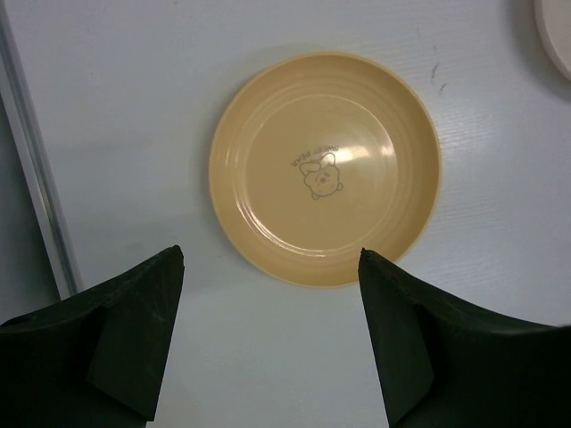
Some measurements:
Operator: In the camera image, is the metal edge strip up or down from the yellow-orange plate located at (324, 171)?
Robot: Up
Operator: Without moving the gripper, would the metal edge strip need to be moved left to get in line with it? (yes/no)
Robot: No
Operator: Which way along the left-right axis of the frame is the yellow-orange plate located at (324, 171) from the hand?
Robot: Right
